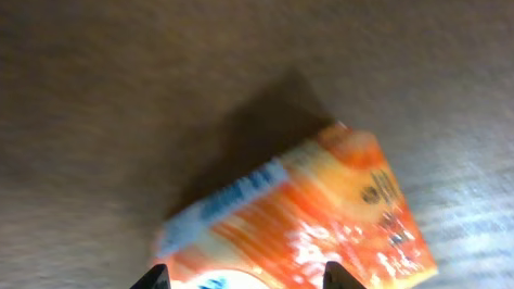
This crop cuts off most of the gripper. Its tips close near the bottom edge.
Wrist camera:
(1) How far across, left or right, is the orange pack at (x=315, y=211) from the jaws? Roughly is fine.
Solution: right: 2 cm
(2) What's the distance to the orange pack from the camera position?
A: 10 cm B: 6 cm
Solution: A
